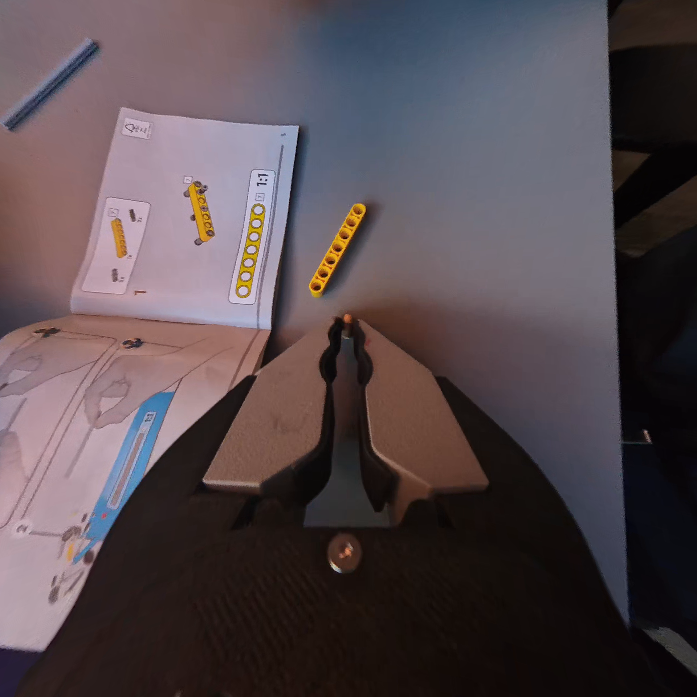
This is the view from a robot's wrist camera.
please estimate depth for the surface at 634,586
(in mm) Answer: 180 mm
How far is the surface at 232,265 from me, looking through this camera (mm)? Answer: 153 mm
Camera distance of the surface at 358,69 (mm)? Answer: 179 mm
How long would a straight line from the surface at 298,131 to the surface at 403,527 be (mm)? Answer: 199 mm
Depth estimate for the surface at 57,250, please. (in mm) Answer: 156 mm
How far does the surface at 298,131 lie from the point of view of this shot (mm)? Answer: 168 mm
